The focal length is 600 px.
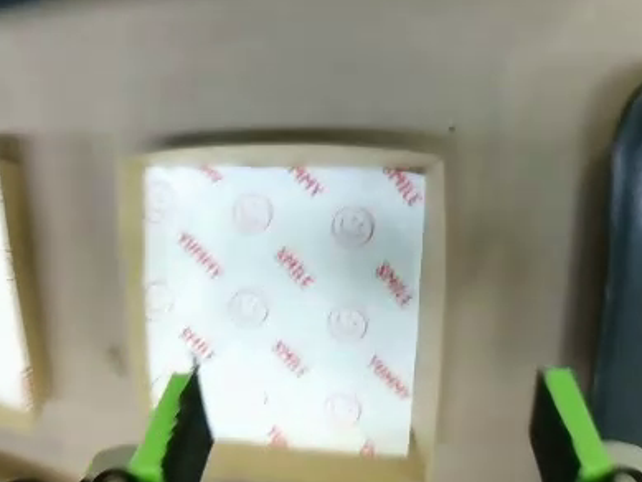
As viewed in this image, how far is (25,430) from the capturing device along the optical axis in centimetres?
31.7

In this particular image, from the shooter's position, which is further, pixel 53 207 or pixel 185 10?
pixel 53 207

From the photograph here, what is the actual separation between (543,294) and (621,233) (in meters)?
0.043

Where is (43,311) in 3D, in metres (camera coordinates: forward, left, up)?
(0.294, 0.148, -0.038)

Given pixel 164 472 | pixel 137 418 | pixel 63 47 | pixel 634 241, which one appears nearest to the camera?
pixel 164 472

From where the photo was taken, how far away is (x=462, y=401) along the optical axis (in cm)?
26.6

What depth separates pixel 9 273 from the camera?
0.280 m

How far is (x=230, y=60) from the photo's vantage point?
0.248 metres

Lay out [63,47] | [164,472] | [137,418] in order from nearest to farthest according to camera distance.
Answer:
[164,472]
[63,47]
[137,418]

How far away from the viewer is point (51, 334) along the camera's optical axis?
11.68 inches

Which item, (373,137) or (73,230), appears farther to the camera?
(73,230)

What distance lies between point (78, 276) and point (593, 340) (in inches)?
9.81

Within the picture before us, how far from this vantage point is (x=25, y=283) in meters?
0.288

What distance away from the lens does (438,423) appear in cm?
27.0

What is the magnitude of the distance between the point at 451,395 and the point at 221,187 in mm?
141

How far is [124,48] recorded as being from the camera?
0.255 metres

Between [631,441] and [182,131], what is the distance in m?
0.257

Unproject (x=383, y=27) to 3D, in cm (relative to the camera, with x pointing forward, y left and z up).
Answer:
(23.4, -2.5, 8.8)

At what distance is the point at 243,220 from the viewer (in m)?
0.263

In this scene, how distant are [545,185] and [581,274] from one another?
0.043 m

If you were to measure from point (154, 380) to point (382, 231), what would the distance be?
0.139m

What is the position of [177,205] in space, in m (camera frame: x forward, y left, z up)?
(0.267, 0.065, 0.016)
